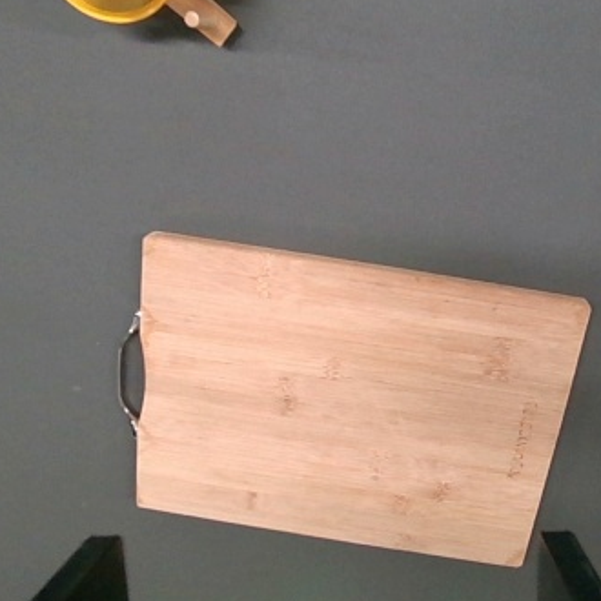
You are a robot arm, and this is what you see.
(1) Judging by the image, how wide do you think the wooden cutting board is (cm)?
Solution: 32.3 centimeters
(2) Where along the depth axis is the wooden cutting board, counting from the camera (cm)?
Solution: 54.7 centimeters
